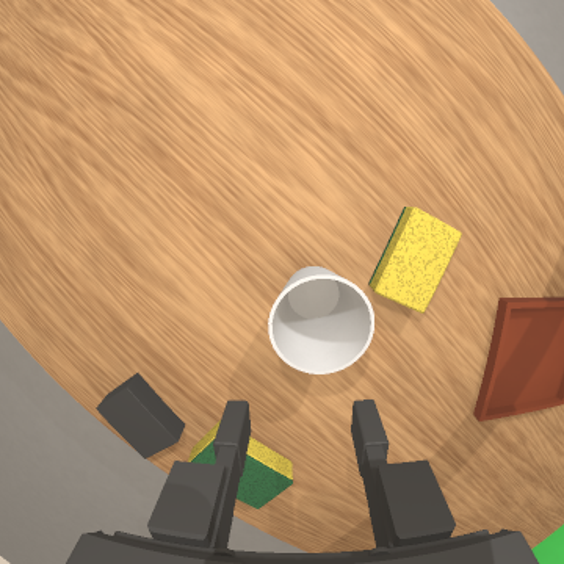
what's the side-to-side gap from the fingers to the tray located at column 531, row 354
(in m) Right 0.309 metres.
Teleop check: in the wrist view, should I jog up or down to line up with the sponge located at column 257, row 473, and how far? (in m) Down 0.221 metres.
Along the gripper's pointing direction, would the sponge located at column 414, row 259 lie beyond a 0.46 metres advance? No.
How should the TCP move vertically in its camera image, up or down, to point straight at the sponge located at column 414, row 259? Up.
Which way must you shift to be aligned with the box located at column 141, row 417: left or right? Left.
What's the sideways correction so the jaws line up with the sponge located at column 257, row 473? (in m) Left 0.052 metres.
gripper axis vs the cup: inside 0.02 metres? No.
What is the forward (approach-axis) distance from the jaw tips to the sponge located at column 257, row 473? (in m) Around 0.184 metres.
